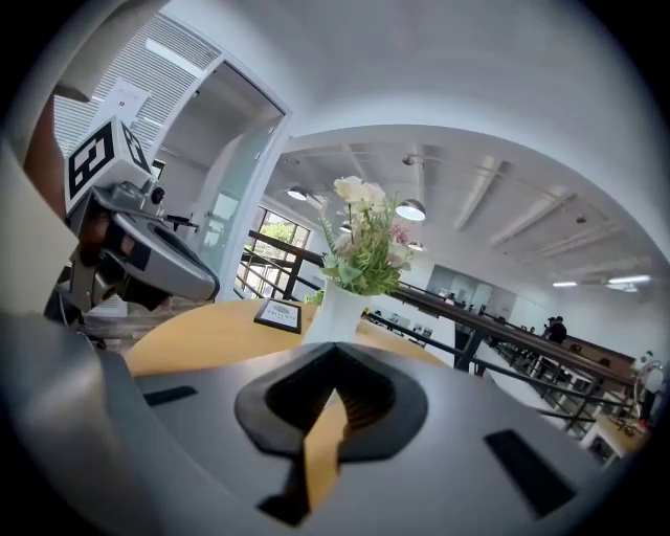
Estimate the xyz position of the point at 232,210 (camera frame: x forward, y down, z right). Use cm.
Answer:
(133.3, -55.9, -99.0)

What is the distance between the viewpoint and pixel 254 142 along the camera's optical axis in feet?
4.420

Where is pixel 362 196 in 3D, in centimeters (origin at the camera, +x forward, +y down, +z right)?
(15.6, -7.6, 3.1)

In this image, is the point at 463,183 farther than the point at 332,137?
Yes

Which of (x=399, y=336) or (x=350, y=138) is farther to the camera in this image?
(x=350, y=138)

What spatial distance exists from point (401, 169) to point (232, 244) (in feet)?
11.678

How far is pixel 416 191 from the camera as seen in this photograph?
136.40 inches

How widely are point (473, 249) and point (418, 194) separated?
2973mm

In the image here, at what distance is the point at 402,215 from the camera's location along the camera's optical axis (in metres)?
2.432

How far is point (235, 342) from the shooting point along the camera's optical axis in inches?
11.90

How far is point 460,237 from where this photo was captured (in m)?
4.493

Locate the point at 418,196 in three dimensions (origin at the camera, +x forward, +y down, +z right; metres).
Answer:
(3.632, -1.889, 2.225)

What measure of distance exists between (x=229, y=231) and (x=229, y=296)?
66.3 centimetres

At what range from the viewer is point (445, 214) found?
13.256ft

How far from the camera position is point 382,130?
94.4 cm

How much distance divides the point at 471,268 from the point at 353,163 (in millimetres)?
5005

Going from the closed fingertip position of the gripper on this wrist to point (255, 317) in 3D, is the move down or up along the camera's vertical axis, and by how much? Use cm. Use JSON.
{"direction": "down", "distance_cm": 9.3}

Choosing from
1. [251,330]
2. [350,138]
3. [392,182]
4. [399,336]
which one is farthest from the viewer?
[392,182]

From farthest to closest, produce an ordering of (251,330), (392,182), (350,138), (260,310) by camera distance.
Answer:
1. (392,182)
2. (350,138)
3. (260,310)
4. (251,330)

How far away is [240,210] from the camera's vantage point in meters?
1.277

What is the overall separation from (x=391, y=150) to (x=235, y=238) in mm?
3169

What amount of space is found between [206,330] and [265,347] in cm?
14.6

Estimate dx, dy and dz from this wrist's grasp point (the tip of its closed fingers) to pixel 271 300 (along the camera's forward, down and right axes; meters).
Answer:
(0.462, 0.074, -0.231)

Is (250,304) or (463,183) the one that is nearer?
(250,304)

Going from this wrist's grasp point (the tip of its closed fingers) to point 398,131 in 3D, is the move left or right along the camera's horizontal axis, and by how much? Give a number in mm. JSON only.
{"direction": "right", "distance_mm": 485}

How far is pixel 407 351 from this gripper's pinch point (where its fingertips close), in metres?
0.610

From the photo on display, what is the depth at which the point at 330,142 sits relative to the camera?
129.0 cm
